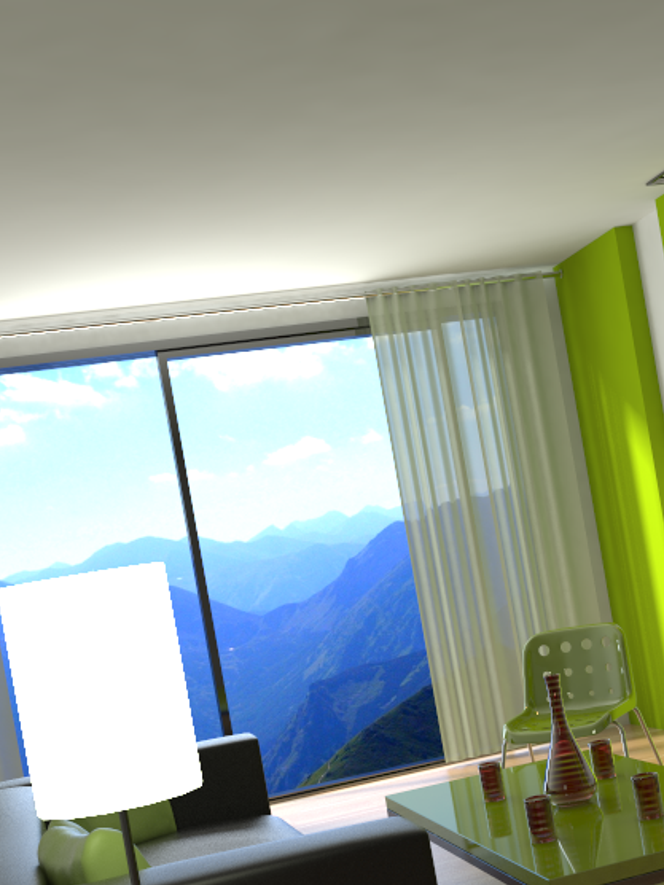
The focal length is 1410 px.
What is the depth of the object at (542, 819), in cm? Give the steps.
Endpoints: (536, 793), (544, 843)
Physical span: about 13.9 cm
Span in the image = sqrt((544 - 536)^2 + (843 - 793)^2) = 51 px
Distance = focal length * physical span / span in the image = 1410 * 13.9 / 51 = 384.3 cm
